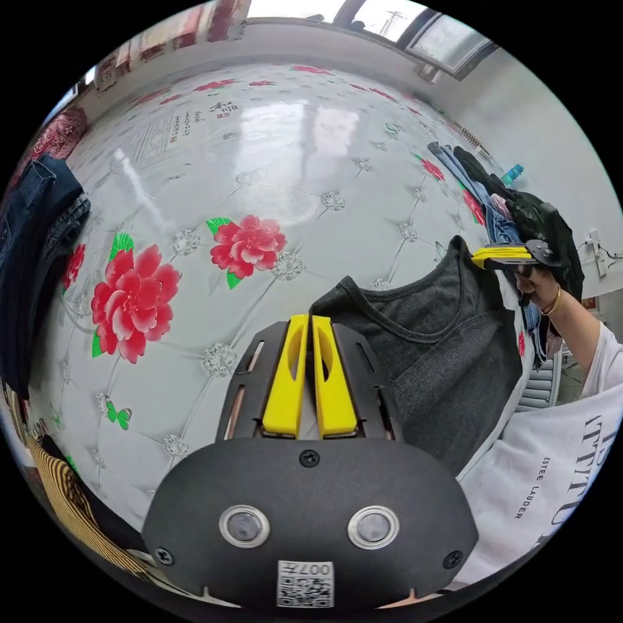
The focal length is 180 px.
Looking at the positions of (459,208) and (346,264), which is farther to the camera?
(459,208)

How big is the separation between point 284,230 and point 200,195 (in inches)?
4.97

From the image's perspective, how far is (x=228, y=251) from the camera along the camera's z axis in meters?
0.175

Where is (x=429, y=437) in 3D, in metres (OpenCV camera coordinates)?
(0.153, 0.158, 0.179)

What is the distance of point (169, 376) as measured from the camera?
5.65 inches

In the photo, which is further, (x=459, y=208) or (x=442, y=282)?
(x=459, y=208)

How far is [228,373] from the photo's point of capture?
0.158 m

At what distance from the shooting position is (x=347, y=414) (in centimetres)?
6.5

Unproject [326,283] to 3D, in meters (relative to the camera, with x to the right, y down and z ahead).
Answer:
(0.015, -0.035, 0.191)

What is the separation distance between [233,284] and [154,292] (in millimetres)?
93

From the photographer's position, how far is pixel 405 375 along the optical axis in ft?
0.613

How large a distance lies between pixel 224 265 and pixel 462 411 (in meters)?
0.366

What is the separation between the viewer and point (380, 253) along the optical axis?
212 millimetres

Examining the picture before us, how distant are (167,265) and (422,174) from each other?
482 millimetres

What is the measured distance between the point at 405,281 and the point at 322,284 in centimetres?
11.2

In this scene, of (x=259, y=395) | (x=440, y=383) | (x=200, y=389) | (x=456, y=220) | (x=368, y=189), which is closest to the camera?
(x=259, y=395)

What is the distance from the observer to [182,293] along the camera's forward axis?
158 mm

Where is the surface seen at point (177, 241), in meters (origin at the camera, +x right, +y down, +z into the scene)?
(-0.154, -0.085, 0.163)

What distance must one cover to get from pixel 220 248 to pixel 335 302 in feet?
0.445

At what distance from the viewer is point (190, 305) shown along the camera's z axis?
0.159m

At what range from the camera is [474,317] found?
0.231 meters

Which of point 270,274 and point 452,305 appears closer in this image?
point 270,274

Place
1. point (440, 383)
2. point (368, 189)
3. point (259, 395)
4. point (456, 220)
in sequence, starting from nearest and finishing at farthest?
1. point (259, 395)
2. point (440, 383)
3. point (368, 189)
4. point (456, 220)
